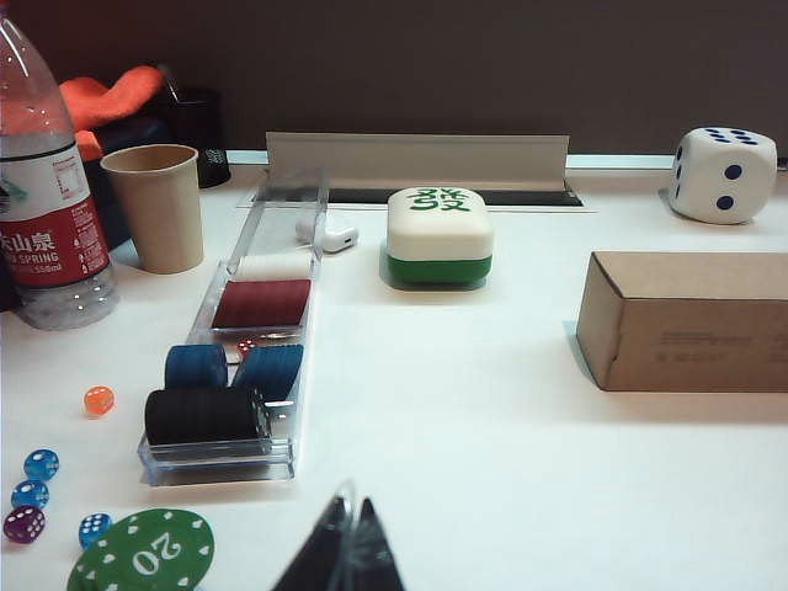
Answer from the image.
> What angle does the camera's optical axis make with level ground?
31 degrees
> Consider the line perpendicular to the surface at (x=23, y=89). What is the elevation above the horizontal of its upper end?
14 degrees
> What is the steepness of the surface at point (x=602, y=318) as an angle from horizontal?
89 degrees
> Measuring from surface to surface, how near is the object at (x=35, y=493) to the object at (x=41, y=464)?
10 mm
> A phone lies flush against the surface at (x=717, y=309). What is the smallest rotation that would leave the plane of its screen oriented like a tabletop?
86 degrees
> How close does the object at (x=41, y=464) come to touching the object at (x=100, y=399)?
39 mm
